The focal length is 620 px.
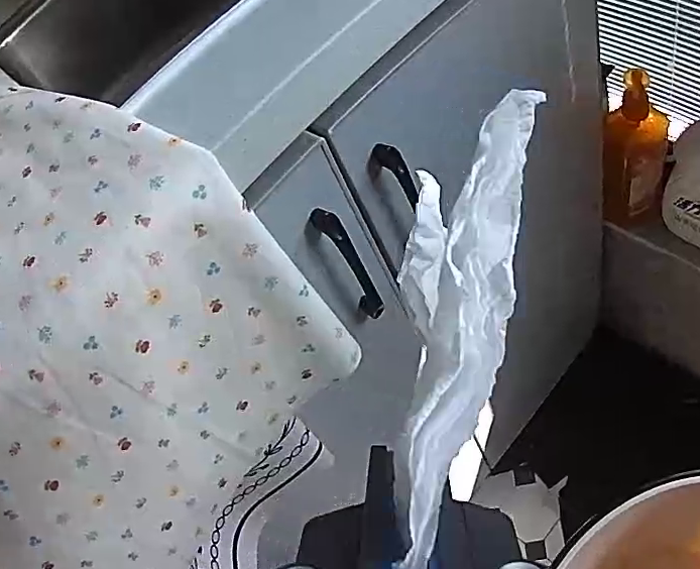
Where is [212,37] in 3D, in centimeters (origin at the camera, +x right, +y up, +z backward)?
(-8.5, 14.9, -35.0)

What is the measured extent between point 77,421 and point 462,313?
245mm

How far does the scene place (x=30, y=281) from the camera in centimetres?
27.7

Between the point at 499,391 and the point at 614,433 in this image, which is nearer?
the point at 499,391

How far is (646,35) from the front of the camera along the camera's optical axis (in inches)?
25.90

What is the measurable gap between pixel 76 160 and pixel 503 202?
0.908ft

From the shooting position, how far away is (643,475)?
3.109 feet

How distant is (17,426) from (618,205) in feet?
2.466

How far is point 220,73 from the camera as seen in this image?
0.326 meters

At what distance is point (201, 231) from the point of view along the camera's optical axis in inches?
11.67

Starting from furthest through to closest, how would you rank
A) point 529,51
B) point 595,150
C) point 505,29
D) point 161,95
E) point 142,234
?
point 595,150 > point 529,51 > point 505,29 > point 161,95 > point 142,234

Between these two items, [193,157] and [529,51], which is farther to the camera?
[529,51]

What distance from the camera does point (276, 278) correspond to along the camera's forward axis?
0.331 metres

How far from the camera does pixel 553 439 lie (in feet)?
3.396

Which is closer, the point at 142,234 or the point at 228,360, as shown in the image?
the point at 142,234

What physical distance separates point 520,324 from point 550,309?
0.077 metres

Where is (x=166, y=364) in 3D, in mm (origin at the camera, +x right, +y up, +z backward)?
(-95, -41, -308)

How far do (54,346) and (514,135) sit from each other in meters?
0.234

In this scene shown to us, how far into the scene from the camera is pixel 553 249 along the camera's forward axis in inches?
27.88

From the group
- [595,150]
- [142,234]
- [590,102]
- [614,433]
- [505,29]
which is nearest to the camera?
[142,234]

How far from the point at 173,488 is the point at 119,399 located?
2.99 inches

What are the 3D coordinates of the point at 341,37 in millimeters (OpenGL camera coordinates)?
(-6, 131, -313)

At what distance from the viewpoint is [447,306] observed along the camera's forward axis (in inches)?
3.98
